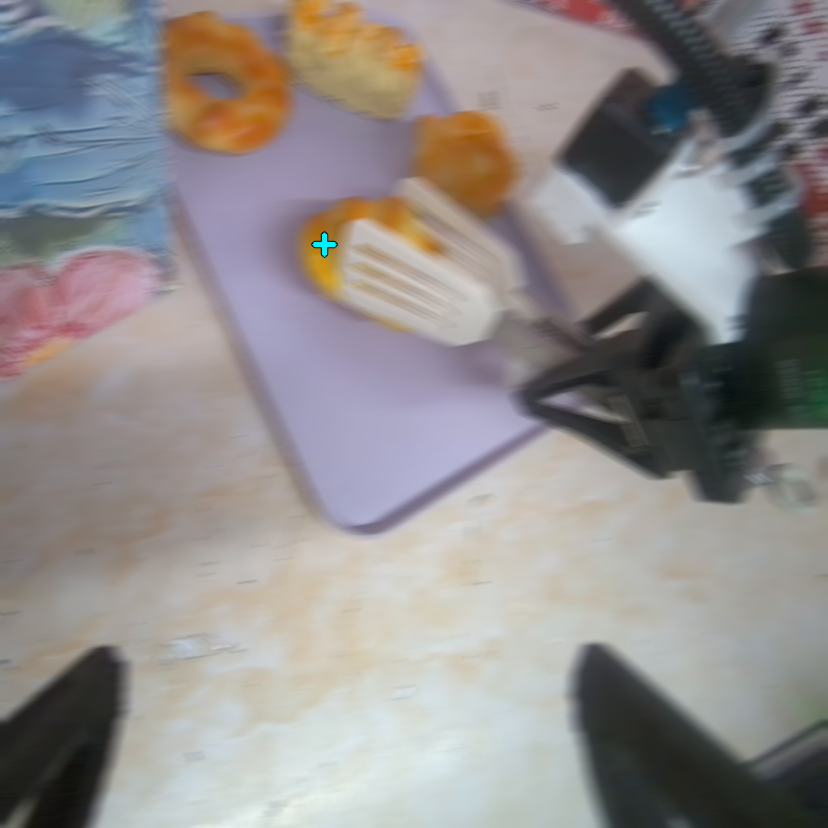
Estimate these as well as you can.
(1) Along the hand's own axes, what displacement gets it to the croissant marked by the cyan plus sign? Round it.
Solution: 1 centimeter left / 4 centimeters up / 24 centimeters forward
